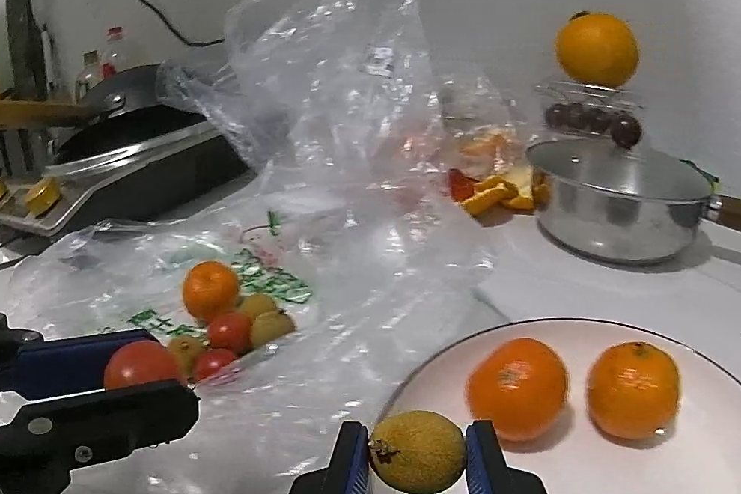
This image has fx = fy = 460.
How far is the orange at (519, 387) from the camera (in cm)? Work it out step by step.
Physical size ~ 3.8 cm
Opposite edges: (485, 359), (556, 418)
Size in pixels = sqrt((556 - 485)**2 + (418 - 359)**2) = 92 px
Distance from the camera = focal length * physical size / size in pixels = 460 * 3.8 / 92 = 19.0 cm
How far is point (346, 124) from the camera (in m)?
0.377
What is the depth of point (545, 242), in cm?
37.4
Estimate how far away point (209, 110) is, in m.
0.457
